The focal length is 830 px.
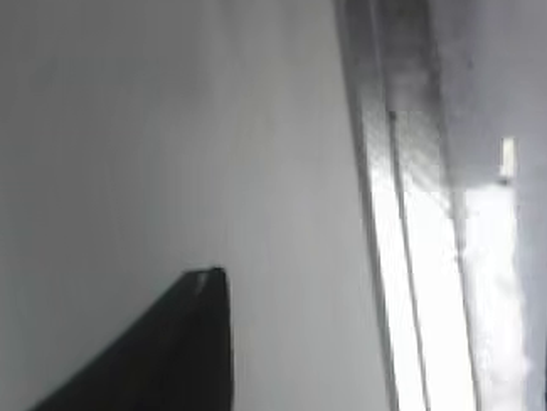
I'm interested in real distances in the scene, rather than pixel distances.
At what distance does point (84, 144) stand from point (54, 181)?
0.010 meters

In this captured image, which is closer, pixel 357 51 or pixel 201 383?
pixel 201 383

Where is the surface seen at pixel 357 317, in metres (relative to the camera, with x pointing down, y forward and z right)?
(0.024, 0.182, 0.018)

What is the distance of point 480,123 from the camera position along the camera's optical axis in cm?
16.5

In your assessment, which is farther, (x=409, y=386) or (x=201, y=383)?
(x=409, y=386)

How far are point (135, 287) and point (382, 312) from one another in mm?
53

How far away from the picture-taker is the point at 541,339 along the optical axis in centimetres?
17.8

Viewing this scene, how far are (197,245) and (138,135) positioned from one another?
26mm

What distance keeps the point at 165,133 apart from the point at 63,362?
2.22 inches

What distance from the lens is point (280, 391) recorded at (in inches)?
7.46

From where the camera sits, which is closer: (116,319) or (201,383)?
(201,383)

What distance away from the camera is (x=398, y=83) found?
6.46 inches

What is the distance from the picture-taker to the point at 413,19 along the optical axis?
0.159 m

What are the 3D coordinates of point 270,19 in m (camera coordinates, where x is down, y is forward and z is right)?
(-0.037, 0.163, -0.001)

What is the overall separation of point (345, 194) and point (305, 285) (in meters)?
0.022

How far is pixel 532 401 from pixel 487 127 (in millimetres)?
63

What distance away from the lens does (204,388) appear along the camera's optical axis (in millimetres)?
108

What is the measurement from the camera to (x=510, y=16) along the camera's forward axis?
15.7 cm

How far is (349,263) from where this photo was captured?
17.8 centimetres

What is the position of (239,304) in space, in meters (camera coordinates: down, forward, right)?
(0.021, 0.183, -0.007)

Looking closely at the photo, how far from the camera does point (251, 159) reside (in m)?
0.172
